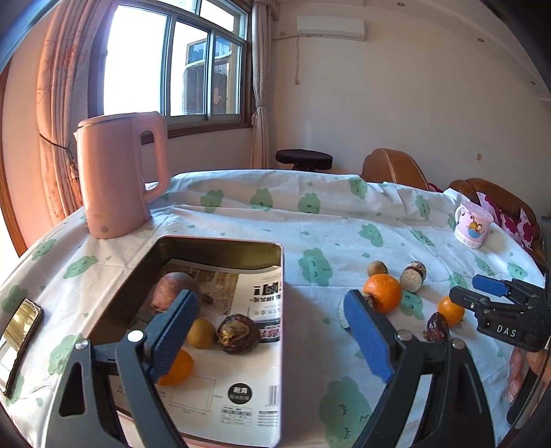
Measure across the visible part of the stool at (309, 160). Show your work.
Actual span ≈ 58.3 cm
Edge pixels: (274, 156), (332, 163)
Span in pixels = √((332 − 274)² + (163 − 156)²) = 58 px
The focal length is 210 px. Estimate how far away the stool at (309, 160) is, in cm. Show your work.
Distance from the camera = focal length × actual span / span in pixels = 210 × 58.3 / 58 = 211.1 cm
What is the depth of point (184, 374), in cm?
12.6
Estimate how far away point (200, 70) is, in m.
1.32
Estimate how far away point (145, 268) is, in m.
0.20
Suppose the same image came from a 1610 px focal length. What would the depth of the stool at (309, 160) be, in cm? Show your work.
Distance from the camera = focal length × actual span / span in pixels = 1610 × 58.3 / 58 = 1618.3 cm
